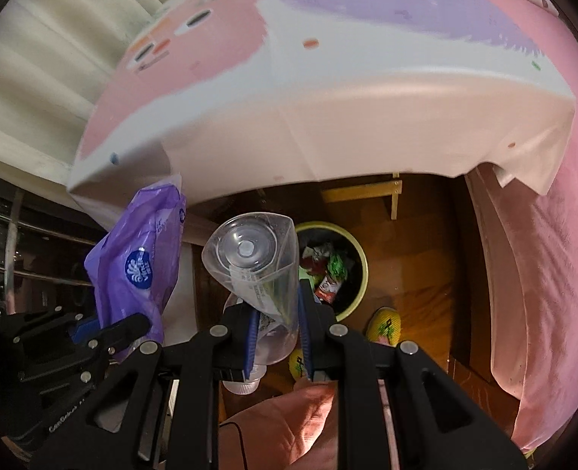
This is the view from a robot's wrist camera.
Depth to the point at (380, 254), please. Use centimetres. 68.0 centimetres
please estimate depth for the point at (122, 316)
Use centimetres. 13.7 centimetres
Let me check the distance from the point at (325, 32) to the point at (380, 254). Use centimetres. 65.0 centimetres
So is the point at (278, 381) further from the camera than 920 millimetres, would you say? no
